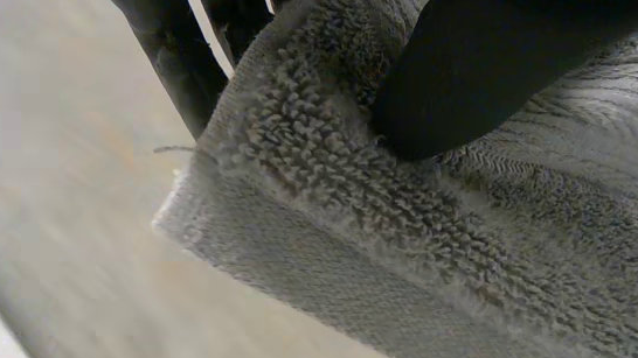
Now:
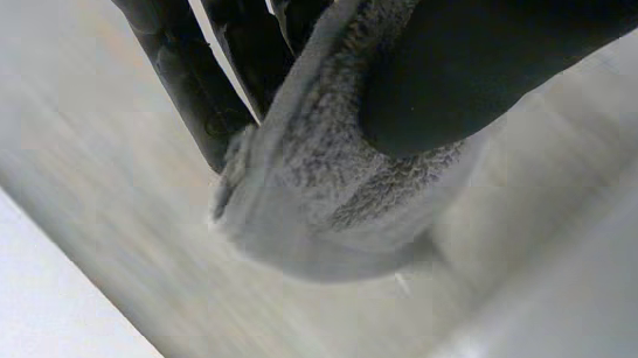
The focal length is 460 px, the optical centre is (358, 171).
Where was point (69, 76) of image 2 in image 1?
[71, 181]
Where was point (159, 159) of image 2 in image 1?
[154, 273]
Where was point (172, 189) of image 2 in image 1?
[164, 307]
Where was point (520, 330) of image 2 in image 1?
out of view
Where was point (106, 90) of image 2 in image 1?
[107, 198]
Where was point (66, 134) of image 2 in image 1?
[61, 242]
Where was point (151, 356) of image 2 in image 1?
out of view
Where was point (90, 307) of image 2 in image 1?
out of view
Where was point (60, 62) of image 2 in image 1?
[64, 167]
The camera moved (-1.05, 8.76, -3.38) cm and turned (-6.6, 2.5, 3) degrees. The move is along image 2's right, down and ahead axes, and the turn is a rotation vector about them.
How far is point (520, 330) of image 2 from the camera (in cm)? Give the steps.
Same point in image 1: out of view, so can't triangulate
Estimated depth ~ 51.3 cm
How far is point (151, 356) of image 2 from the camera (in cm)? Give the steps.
Same point in image 1: out of view, so can't triangulate
Estimated depth ~ 54.9 cm
